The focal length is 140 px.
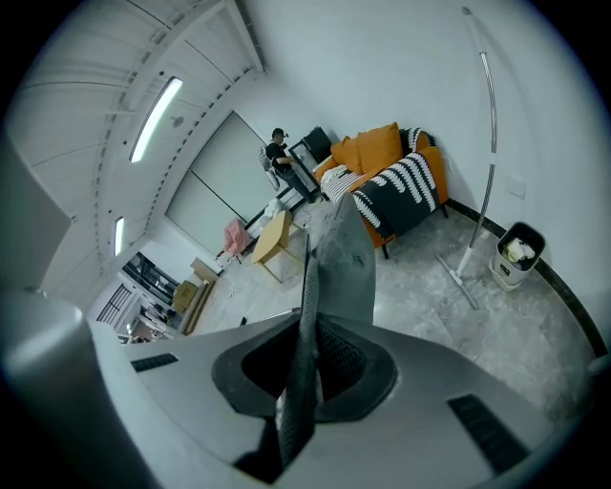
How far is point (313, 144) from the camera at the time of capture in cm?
205.8

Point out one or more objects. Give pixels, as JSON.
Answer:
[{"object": "bag", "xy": [343, 251]}]

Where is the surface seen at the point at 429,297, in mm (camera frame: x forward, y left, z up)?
(629, -681, -292)

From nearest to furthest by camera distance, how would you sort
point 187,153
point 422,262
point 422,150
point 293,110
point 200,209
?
point 422,150, point 422,262, point 293,110, point 187,153, point 200,209

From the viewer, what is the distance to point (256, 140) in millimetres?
2604

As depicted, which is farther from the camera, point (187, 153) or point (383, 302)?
point (187, 153)

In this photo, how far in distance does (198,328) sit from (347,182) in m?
4.162

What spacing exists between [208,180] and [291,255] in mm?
3100

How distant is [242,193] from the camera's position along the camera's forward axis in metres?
3.200

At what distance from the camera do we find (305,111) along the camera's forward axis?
2.117 metres

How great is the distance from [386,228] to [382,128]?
665 mm

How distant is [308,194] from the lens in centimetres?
268.6

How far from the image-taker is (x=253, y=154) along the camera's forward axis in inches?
108.35

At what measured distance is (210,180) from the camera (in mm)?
2952

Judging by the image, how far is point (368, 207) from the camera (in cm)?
72.1

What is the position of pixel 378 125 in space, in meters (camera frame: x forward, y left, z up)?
(0.959, -0.628, 1.026)

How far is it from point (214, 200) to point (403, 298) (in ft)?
13.296

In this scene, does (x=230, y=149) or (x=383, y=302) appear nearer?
(x=383, y=302)
